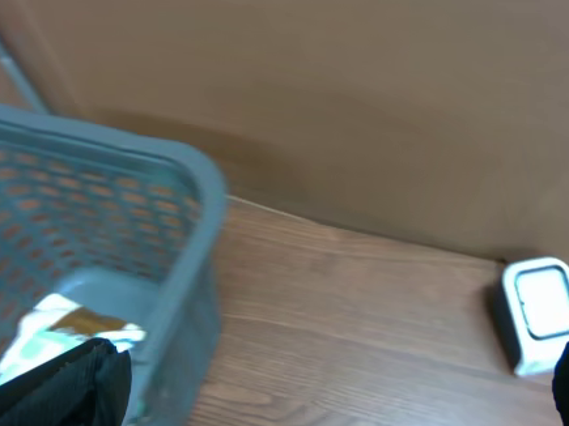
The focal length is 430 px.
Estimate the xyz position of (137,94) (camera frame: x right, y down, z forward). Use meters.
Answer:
(-0.187, -0.153, 0.570)

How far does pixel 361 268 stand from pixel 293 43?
1.067 feet

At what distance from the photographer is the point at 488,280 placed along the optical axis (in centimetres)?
58.4

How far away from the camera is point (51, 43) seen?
557 mm

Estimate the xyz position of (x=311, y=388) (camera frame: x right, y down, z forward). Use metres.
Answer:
(0.035, 0.216, 0.518)

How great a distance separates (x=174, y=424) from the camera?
436 mm

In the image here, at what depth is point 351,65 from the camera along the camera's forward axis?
422mm

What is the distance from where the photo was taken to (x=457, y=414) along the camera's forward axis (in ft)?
1.602

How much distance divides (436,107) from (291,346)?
0.341 meters

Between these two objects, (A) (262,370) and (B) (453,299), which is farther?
(B) (453,299)

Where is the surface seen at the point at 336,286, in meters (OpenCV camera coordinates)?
(0.075, 0.104, 0.594)

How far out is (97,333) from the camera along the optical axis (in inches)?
20.56

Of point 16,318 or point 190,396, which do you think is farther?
point 16,318

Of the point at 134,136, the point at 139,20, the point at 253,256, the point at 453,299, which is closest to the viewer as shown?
the point at 134,136

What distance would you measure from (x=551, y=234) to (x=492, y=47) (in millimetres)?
290

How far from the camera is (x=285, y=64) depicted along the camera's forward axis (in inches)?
17.75

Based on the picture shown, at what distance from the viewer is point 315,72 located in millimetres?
445

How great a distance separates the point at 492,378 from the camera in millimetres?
509

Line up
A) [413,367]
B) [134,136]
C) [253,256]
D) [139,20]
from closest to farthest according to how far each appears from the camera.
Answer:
[134,136]
[139,20]
[413,367]
[253,256]

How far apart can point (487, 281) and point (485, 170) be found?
0.640 feet

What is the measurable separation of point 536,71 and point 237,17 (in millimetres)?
287

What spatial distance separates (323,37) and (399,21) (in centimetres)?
7.5

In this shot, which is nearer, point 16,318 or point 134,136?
point 134,136
